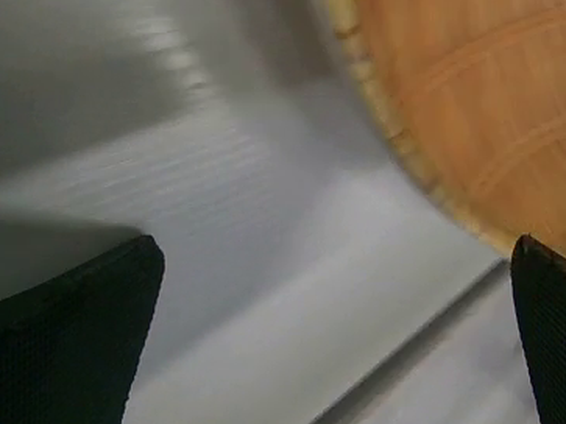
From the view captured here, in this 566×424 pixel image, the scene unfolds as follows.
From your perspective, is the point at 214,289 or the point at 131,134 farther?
the point at 214,289

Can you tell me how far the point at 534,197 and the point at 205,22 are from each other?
13.1cm

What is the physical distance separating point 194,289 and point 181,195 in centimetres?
3.0

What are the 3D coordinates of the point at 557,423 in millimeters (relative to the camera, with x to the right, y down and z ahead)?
(50, 39, 109)

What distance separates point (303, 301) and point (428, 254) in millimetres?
86

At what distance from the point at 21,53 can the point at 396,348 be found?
22.6cm

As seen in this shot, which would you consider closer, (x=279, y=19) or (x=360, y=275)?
(x=279, y=19)

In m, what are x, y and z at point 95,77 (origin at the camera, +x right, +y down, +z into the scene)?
(-0.035, -0.026, 0.120)

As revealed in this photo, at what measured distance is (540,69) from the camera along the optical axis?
209 mm

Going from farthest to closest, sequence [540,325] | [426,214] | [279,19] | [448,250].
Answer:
1. [448,250]
2. [426,214]
3. [279,19]
4. [540,325]

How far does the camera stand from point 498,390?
47.4 cm

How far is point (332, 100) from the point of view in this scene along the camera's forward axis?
0.175m

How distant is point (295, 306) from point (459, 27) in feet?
0.346

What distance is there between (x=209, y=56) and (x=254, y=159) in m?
0.034

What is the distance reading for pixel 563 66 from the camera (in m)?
0.215

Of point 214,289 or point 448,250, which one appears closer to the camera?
point 214,289

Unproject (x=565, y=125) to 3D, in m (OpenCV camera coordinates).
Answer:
(0.105, -0.032, 0.216)

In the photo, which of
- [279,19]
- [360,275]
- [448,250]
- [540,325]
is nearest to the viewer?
[540,325]

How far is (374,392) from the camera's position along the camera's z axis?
292 mm

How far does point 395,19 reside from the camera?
16.3cm

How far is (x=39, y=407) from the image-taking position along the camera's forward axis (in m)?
0.100

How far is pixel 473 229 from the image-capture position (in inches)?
6.65

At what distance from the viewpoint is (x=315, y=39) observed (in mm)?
158
